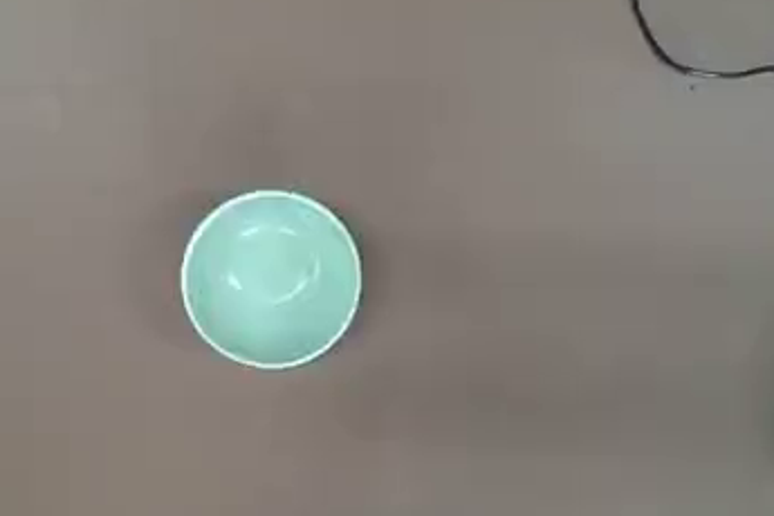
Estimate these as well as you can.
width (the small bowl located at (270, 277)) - 12.5cm
